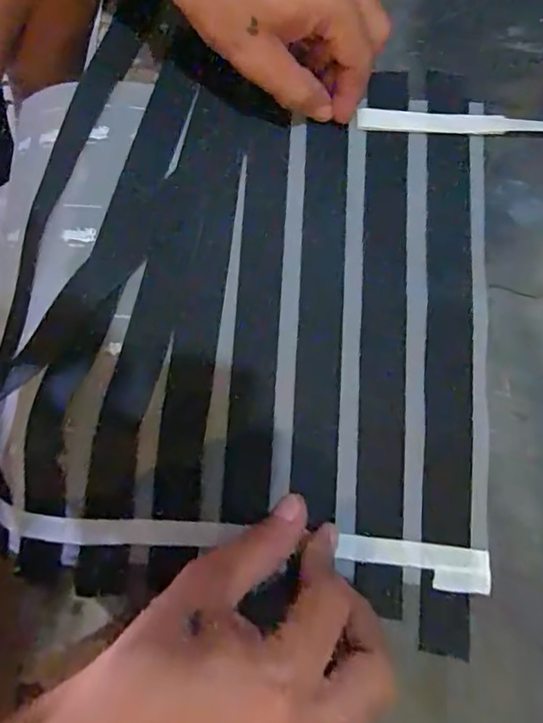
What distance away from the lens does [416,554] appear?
0.336 m

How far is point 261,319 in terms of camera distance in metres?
0.326

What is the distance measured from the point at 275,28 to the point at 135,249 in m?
0.149

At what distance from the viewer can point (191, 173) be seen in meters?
0.312

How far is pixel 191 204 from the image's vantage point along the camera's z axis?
1.032 feet

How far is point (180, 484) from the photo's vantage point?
331mm

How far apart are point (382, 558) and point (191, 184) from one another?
0.755 feet

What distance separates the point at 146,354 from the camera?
1.054 feet

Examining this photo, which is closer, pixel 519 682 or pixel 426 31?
pixel 426 31

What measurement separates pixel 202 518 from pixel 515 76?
0.316m

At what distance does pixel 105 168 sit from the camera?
1.001 feet

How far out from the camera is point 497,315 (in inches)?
12.68

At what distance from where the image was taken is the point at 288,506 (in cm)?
32.3

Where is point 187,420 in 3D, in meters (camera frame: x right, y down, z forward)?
(-0.047, 0.023, 0.329)

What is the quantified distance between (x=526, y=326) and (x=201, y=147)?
0.715 ft

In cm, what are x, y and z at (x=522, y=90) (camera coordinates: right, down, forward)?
(15.5, -16.8, 29.9)

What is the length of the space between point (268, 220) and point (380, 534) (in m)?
0.182

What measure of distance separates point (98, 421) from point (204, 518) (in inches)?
3.04

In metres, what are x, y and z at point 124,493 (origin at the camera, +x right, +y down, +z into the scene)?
(-0.080, 0.060, 0.329)
